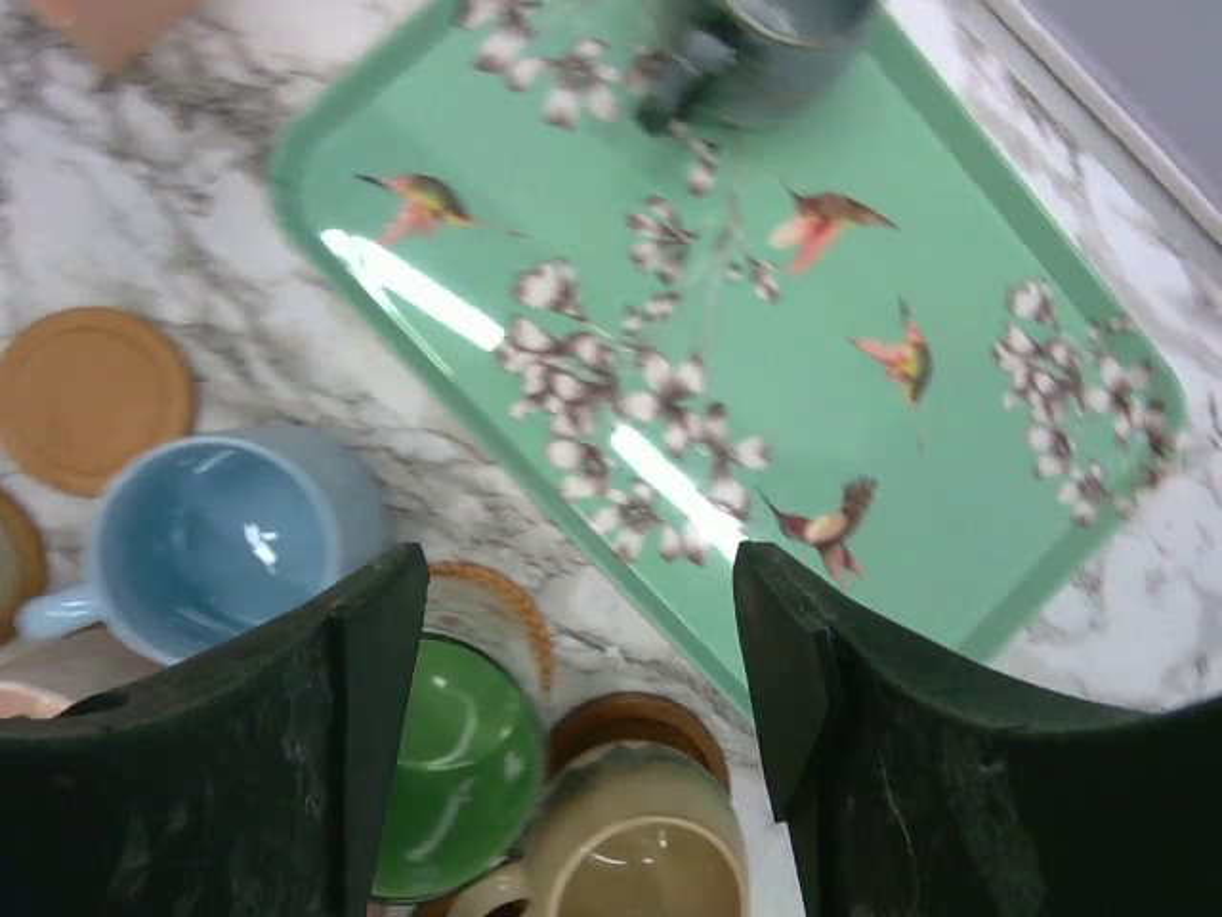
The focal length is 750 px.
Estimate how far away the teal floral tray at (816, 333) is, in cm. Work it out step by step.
Real size ≈ 31.0 cm
Edge pixels: (531, 494), (952, 97)
Size in the image = sqrt((952 - 531)^2 + (494 - 97)^2) = 579 px
Depth = focal length * real size / size in the image = 750 * 31.0 / 579 = 40.2 cm
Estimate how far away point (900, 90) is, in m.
0.41
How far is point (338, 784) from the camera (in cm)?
9.8
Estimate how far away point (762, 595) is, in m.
0.12
